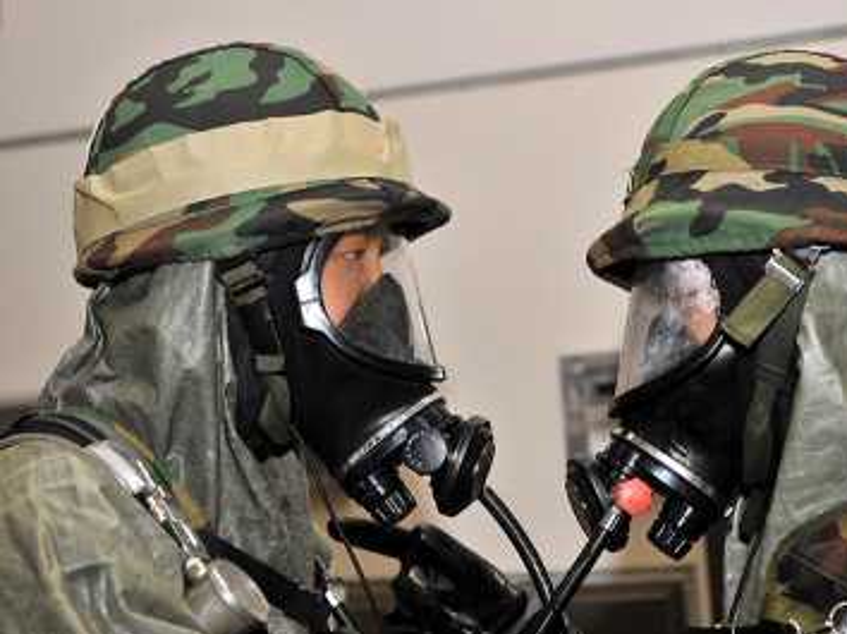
How long is the gas mask at x=699, y=393? In cm, please. -> 23 cm.
What's the range from the camera to the camouflage helmet at x=783, y=171? In cm, please. -> 154 cm.
